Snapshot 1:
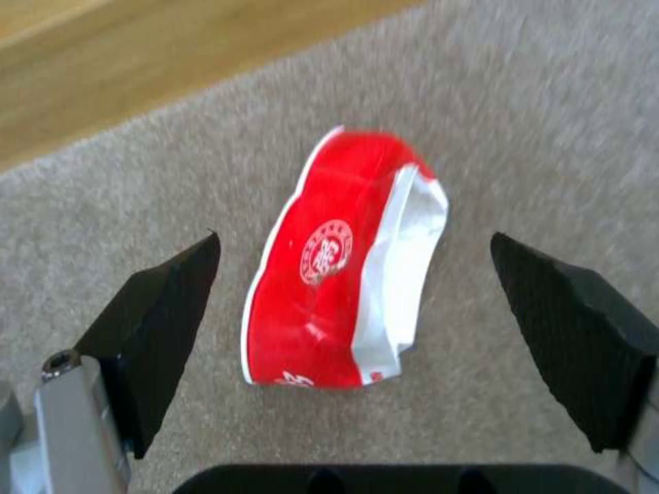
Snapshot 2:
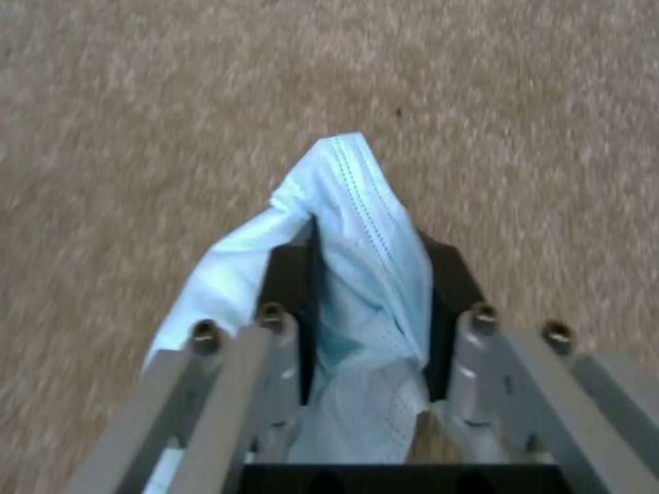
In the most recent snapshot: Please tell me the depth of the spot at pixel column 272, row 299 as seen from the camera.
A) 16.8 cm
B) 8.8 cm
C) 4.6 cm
B)
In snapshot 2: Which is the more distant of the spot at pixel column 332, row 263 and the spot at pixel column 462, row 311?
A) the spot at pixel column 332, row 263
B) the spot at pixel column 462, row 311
A)
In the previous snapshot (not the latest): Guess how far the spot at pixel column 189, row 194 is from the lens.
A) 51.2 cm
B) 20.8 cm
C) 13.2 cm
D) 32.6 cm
D)
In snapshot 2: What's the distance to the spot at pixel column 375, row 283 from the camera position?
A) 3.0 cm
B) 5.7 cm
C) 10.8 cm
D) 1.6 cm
C)
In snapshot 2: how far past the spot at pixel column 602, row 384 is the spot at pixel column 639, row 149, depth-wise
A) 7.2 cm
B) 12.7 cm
A)
